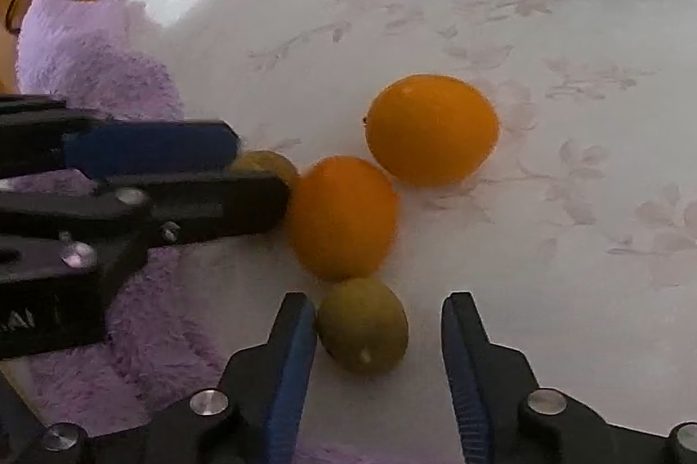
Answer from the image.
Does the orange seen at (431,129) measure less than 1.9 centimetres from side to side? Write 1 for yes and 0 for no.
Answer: 0
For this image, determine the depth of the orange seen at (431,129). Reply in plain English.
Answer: In this image, the depth of the orange seen at (431,129) is roughly 13.7 centimetres.
